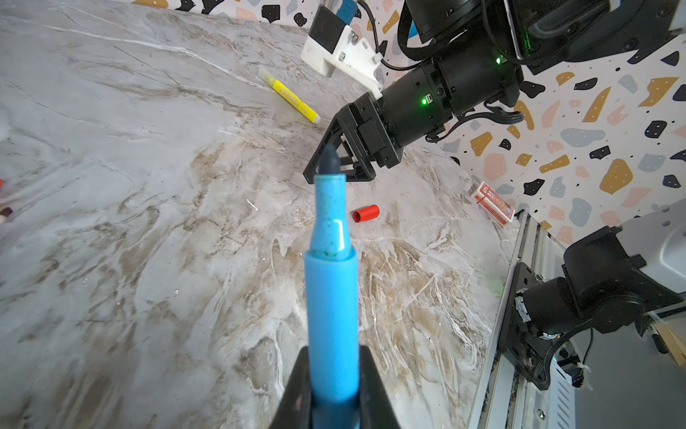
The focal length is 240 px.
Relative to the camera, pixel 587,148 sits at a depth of 48.6 cm.
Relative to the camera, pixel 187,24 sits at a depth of 41.8 cm.
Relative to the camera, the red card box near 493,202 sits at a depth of 50.6 cm.
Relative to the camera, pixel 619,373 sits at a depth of 39.7 cm.
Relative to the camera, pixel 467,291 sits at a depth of 34.8 cm.
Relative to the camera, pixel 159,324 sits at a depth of 18.1 cm.
